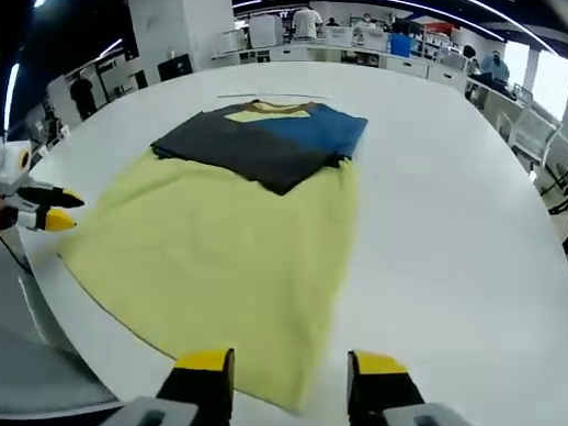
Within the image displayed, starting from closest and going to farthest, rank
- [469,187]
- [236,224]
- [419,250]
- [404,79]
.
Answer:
[419,250] → [236,224] → [469,187] → [404,79]

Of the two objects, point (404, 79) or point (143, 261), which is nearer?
point (143, 261)

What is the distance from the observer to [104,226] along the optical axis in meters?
0.23

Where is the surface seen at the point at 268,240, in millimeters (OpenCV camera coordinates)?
(-13, 23, 186)

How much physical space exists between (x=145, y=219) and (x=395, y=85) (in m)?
0.74

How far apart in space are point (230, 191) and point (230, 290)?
0.376ft

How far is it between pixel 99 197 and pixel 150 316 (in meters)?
0.26

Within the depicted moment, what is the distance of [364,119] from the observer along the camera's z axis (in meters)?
0.35

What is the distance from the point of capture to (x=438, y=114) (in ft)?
1.33

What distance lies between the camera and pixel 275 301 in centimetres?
14.8

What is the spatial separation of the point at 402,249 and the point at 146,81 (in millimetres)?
3761

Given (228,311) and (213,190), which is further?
(213,190)

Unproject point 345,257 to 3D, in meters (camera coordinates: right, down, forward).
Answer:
(0.047, 0.033, 0.168)

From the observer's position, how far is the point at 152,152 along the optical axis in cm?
34.1

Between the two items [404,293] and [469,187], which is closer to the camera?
[404,293]

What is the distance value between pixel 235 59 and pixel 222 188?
3129mm

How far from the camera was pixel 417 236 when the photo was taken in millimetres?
177

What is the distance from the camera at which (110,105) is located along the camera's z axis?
1156 mm

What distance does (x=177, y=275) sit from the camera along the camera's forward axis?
6.65 inches

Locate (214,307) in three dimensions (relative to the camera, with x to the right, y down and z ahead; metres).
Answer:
(-0.049, 0.065, 0.147)

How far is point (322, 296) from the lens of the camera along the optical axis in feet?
0.48

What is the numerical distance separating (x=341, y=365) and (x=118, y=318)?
0.18m

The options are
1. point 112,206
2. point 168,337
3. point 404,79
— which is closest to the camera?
point 168,337
